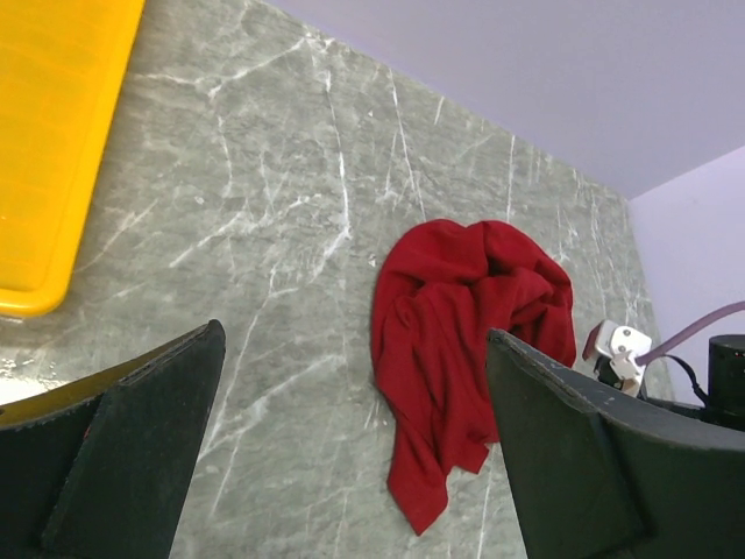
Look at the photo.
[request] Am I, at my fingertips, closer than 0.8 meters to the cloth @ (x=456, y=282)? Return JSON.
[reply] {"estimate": true}
